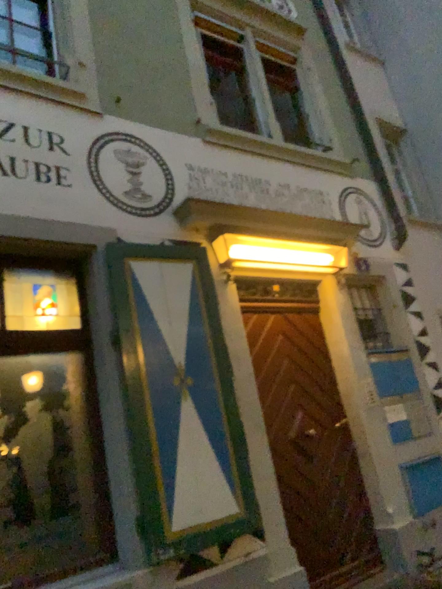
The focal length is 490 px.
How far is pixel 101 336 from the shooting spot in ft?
10.3

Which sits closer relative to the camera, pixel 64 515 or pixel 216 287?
pixel 64 515

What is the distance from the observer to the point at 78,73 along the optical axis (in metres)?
3.62

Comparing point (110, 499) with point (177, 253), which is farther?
point (177, 253)

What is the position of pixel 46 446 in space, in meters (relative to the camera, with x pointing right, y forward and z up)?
(-0.99, 2.81, -0.90)

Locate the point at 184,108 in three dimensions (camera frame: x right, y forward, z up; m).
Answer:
(-0.30, 4.18, 1.52)

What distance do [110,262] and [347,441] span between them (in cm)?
248

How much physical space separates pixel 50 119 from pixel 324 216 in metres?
2.52

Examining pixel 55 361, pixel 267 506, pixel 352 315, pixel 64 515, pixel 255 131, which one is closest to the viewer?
pixel 64 515

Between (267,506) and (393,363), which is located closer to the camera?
(267,506)

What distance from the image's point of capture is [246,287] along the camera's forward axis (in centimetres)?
403

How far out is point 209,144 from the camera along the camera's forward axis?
419 cm

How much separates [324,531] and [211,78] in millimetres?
4073

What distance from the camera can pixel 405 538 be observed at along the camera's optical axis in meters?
3.91

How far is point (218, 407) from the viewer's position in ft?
10.5

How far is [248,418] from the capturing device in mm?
3379

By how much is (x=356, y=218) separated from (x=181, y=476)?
3163 mm

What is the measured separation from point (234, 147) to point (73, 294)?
75.7 inches

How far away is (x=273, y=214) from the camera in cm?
415

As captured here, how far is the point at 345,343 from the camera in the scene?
435cm

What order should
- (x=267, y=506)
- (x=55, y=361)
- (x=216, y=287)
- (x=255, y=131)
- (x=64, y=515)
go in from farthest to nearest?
(x=255, y=131)
(x=216, y=287)
(x=267, y=506)
(x=55, y=361)
(x=64, y=515)

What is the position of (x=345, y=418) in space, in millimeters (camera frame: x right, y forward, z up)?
(1070, 4215, -1114)

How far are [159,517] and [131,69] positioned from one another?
331 centimetres
